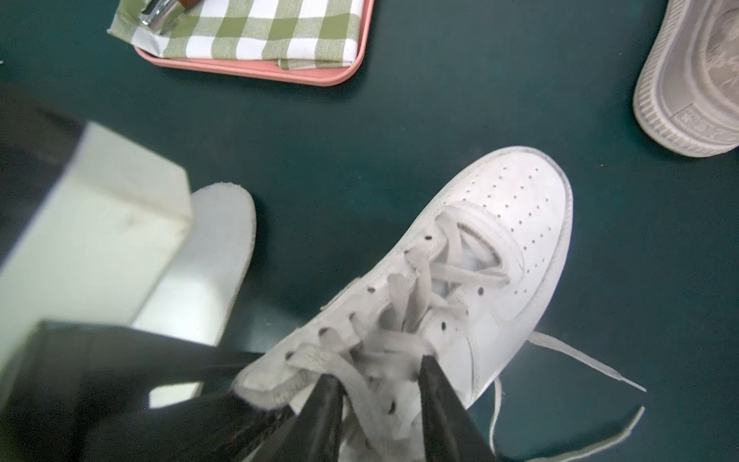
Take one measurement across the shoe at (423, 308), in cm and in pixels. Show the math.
Physical size ≈ 8.7 cm
Opposite edges: (380, 261), (491, 383)
Size in the image = √((491 − 380)² + (383 − 261)²) = 165 px
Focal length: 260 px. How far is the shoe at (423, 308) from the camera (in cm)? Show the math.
Depth = focal length × physical size / size in the image = 260 × 8.7 / 165 = 13.7 cm
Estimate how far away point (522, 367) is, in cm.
19.1
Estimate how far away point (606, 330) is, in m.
0.192
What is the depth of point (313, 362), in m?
0.090
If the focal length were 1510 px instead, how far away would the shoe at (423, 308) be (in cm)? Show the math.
Depth = focal length × physical size / size in the image = 1510 × 8.7 / 165 = 79.6 cm
